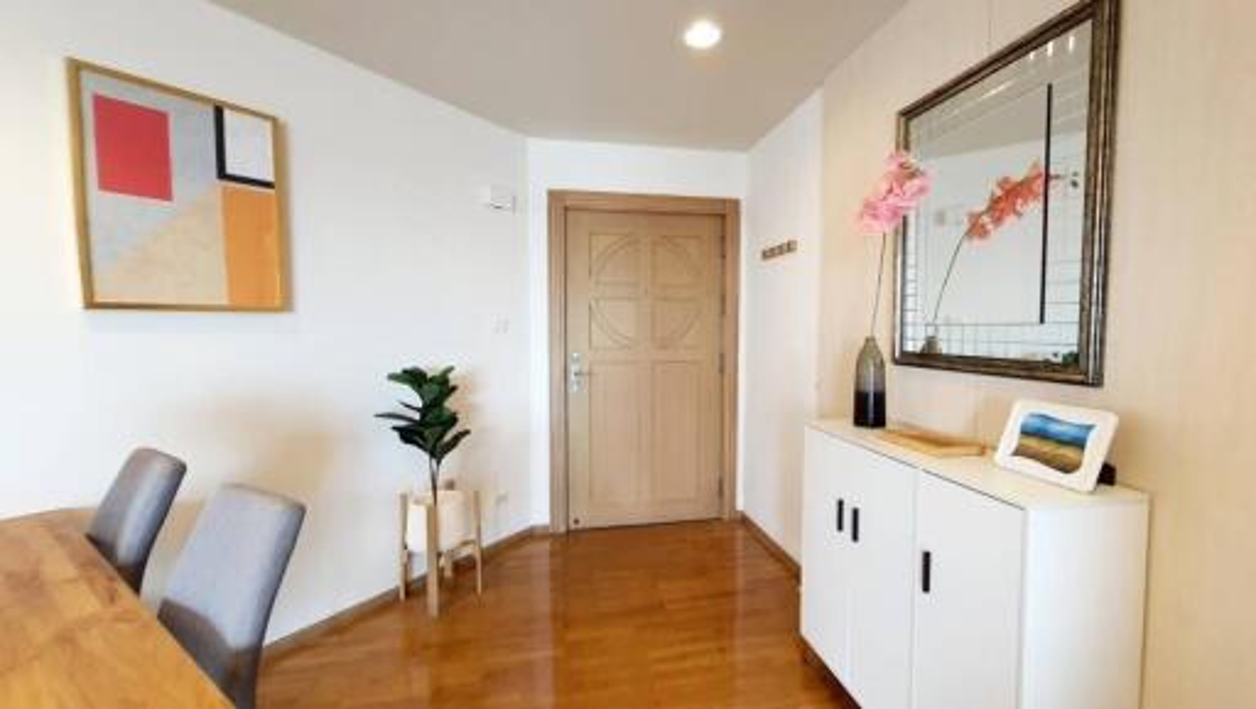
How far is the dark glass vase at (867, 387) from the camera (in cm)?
188.8
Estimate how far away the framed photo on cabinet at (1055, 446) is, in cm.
125.9
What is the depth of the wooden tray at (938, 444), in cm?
159.3
